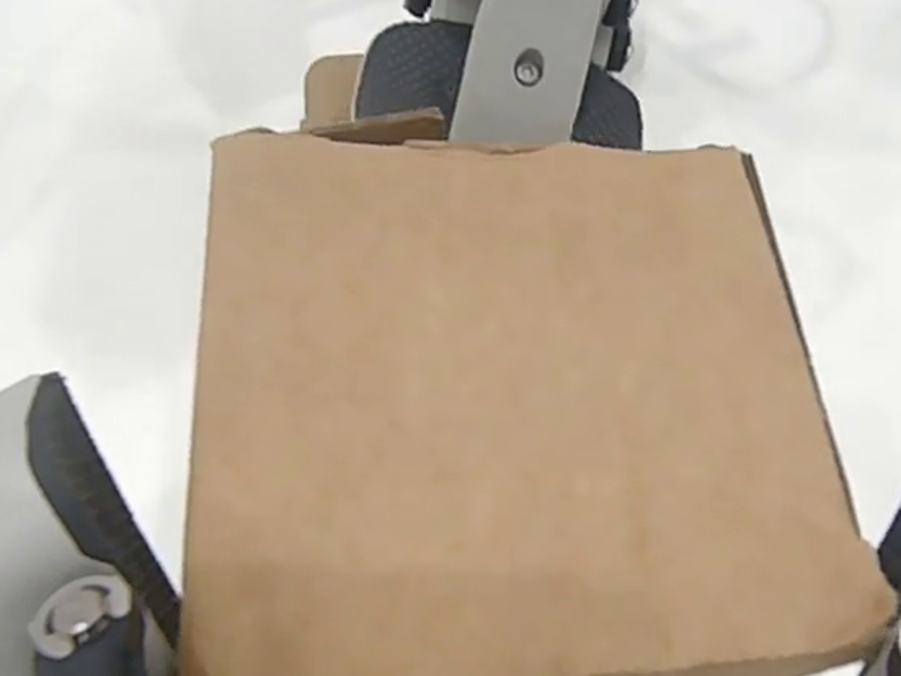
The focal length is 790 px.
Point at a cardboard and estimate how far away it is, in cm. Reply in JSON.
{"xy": [511, 466], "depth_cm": 9.2}
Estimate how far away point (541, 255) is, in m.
0.11
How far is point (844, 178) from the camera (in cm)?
24.0
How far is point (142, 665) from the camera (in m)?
0.07
